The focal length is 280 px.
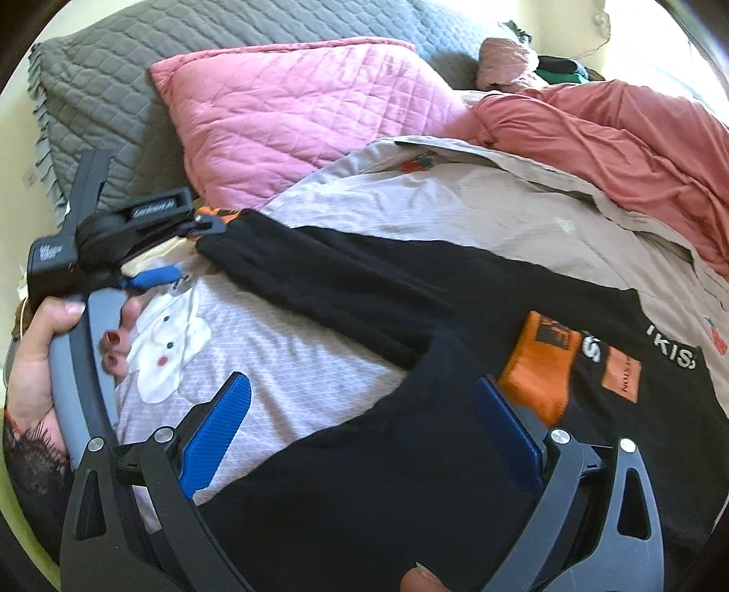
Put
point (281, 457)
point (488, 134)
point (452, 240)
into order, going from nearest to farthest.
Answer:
1. point (281, 457)
2. point (452, 240)
3. point (488, 134)

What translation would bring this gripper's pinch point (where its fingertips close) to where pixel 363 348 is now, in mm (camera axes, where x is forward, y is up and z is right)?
(78, 0, 0)

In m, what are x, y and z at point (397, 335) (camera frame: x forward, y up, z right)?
(0.202, -0.026, 0.026)

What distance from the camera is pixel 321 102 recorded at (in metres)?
0.434

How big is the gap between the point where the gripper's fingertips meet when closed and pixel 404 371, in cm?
7.1

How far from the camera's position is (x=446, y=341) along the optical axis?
0.187 metres

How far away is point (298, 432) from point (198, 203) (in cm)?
48.9

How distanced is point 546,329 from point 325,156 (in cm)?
42.4

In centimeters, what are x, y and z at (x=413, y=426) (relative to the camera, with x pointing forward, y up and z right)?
(14.7, -7.3, 3.0)

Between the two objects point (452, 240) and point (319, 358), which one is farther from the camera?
point (452, 240)

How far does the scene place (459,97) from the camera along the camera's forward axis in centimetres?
53.7

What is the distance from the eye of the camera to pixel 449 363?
0.174 metres

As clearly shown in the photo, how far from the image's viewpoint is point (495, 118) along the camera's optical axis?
0.499m

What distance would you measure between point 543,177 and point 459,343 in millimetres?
365

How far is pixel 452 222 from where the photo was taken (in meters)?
0.317

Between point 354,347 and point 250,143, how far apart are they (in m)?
0.374

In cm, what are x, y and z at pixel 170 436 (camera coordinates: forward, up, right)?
(6.3, -4.2, -5.9)

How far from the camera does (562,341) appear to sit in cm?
17.5

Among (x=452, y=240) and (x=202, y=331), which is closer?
(x=202, y=331)

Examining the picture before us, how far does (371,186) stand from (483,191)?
0.550 ft

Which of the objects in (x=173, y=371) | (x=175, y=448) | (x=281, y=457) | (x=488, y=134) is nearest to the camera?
(x=175, y=448)

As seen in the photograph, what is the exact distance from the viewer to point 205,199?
0.392m

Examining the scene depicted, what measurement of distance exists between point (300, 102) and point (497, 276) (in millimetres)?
455

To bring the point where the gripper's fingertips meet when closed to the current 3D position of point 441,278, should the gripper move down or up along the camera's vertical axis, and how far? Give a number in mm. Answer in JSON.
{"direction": "up", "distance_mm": 55}

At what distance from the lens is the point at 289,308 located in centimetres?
23.2

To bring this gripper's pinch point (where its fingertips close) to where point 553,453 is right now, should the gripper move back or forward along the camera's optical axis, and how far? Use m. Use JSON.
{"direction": "back", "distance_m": 0.072}
